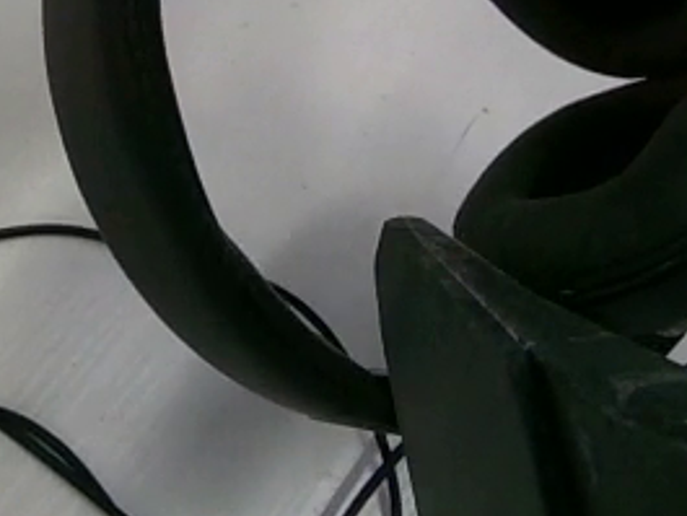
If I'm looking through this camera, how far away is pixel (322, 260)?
Approx. 35.6 centimetres.
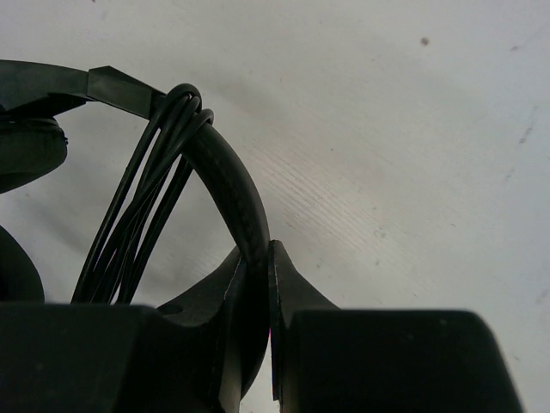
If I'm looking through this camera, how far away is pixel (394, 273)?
Approx. 27.3 centimetres.
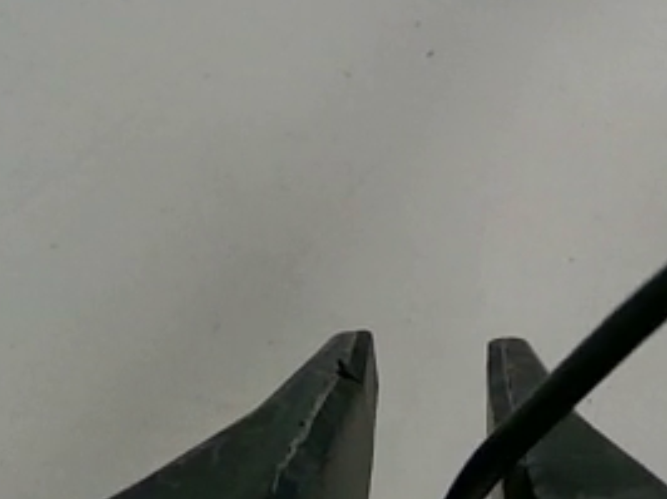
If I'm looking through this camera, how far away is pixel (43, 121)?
Approx. 42.1 centimetres.
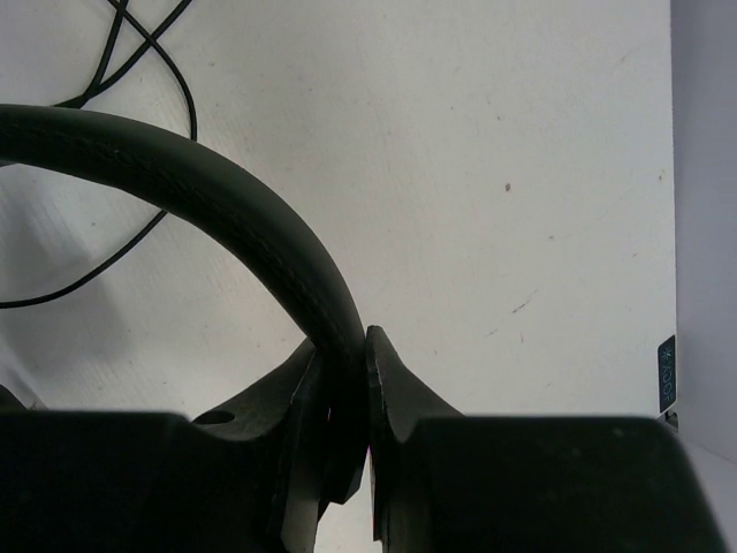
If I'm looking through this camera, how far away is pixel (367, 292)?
Approx. 33.6 centimetres.
